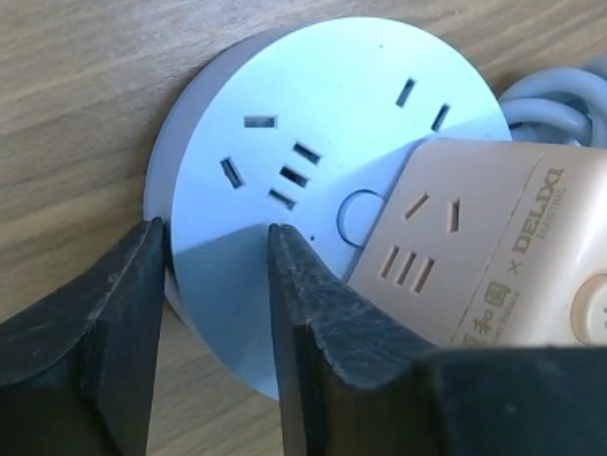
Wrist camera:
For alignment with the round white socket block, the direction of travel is right.
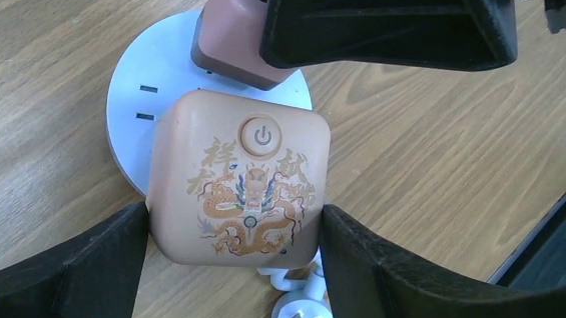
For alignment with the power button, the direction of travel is right.
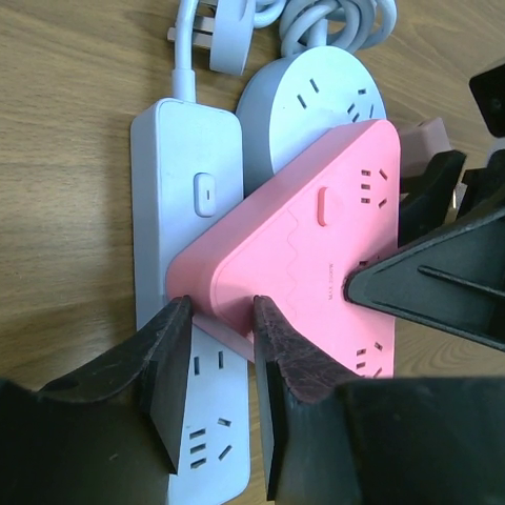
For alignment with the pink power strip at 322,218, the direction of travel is right.
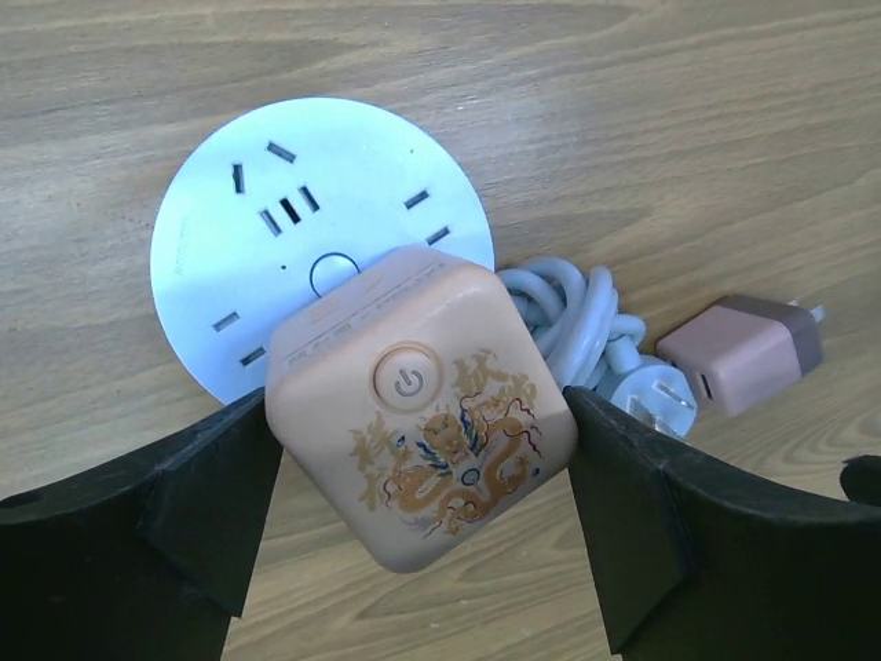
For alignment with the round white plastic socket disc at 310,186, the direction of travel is left.
